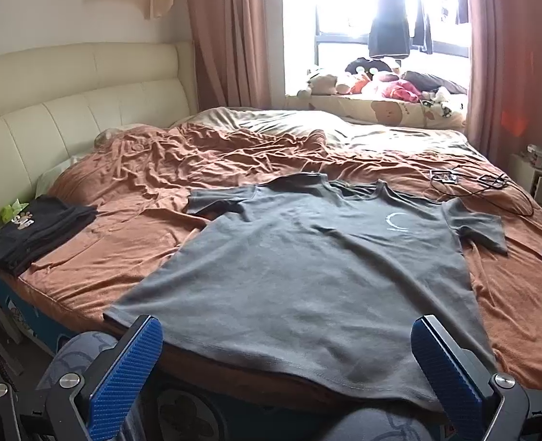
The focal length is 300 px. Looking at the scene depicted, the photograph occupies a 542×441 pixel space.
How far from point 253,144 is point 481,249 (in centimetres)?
95.8

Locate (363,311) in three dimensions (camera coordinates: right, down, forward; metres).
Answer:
(0.127, 0.126, 0.387)

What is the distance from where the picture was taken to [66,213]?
26.31 inches

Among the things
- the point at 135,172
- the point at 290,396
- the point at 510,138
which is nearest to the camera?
the point at 290,396

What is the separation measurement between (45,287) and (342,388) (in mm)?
536

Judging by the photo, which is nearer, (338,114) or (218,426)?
(218,426)

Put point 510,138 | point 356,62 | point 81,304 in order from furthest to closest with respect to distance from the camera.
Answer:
point 356,62, point 510,138, point 81,304

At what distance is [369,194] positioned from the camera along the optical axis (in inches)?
31.78

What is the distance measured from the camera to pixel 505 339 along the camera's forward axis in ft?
0.994

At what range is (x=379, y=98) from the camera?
1.751 metres

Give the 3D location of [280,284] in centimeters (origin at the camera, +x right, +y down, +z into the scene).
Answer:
(1.4, 9.9, 45.5)

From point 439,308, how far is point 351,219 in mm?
330

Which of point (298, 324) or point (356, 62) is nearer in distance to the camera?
point (298, 324)

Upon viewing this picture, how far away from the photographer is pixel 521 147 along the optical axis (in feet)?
4.486

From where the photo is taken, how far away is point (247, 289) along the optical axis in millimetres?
449

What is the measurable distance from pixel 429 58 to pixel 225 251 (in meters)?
2.406

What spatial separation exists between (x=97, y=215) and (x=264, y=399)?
680 mm

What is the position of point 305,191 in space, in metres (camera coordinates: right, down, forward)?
(0.098, -0.081, 0.835)

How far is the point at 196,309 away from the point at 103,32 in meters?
1.635

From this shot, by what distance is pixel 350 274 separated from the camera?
1.525 feet

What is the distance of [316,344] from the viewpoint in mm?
338

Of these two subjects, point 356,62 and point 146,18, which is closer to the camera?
point 146,18

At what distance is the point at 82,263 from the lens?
1.706ft
